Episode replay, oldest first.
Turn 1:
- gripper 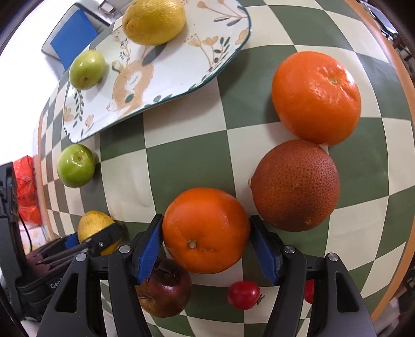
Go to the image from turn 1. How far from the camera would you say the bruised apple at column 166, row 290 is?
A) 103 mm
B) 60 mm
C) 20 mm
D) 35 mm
A) 103 mm
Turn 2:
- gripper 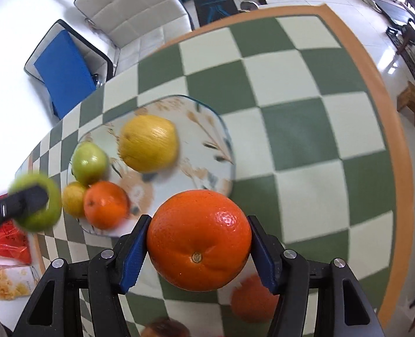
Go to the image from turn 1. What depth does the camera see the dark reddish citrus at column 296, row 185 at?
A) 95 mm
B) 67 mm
B) 67 mm
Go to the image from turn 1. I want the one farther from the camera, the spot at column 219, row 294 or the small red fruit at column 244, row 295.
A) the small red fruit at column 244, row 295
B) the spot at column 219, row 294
B) the spot at column 219, row 294
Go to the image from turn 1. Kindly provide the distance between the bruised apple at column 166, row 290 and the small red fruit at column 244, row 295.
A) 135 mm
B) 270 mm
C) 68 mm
C) 68 mm
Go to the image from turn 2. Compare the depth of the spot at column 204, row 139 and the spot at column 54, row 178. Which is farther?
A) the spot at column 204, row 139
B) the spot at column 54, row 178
B) the spot at column 54, row 178
